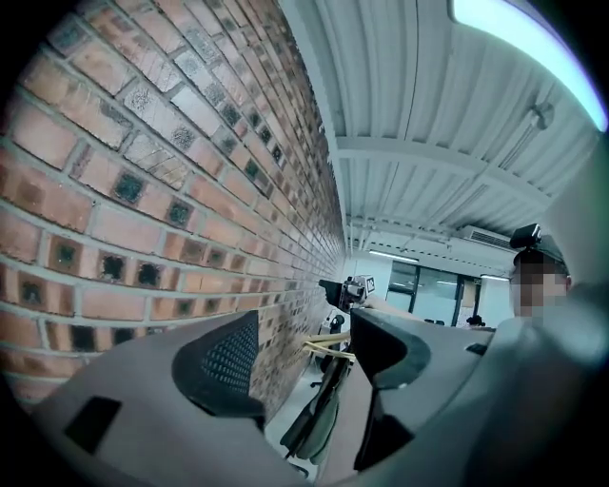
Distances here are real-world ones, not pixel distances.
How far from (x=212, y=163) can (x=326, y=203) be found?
0.925 metres

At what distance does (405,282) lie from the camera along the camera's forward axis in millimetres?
3573

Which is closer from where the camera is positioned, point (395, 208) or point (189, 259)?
point (189, 259)

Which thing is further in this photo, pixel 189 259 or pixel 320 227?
pixel 320 227

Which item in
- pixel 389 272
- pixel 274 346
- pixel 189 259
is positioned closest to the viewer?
pixel 189 259

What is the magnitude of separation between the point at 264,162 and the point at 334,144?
923 mm

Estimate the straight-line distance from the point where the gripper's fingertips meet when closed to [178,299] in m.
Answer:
0.297

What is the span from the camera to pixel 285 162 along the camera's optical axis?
481 millimetres

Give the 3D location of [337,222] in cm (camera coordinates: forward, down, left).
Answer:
(170.7, -23.5, -40.7)

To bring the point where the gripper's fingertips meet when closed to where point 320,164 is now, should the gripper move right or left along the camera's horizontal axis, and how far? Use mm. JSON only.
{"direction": "right", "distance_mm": 91}

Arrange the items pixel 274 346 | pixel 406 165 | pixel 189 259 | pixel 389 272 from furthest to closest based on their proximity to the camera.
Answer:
pixel 389 272 → pixel 406 165 → pixel 274 346 → pixel 189 259

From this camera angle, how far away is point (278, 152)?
429 mm

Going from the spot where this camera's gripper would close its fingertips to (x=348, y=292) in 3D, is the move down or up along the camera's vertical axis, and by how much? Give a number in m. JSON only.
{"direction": "down", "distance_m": 0.127}

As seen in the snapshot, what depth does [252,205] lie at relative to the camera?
386 mm

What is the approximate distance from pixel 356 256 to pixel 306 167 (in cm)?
373.3

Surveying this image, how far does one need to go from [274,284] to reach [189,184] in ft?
1.535

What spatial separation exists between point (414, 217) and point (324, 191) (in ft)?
6.708

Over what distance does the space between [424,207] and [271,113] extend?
2376mm

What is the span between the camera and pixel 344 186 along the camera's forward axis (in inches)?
78.28

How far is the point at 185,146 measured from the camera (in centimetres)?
18.7

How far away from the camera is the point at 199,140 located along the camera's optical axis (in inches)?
8.11

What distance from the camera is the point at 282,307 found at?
68.1cm

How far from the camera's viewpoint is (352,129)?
3.609 ft

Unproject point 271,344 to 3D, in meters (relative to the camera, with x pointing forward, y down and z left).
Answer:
(0.639, 0.534, 0.165)

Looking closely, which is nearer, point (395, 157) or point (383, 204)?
point (395, 157)

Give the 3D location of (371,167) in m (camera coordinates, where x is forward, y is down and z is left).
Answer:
(1.476, -0.858, -0.788)

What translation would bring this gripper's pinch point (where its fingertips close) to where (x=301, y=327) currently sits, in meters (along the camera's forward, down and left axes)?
(0.970, 0.658, 0.029)
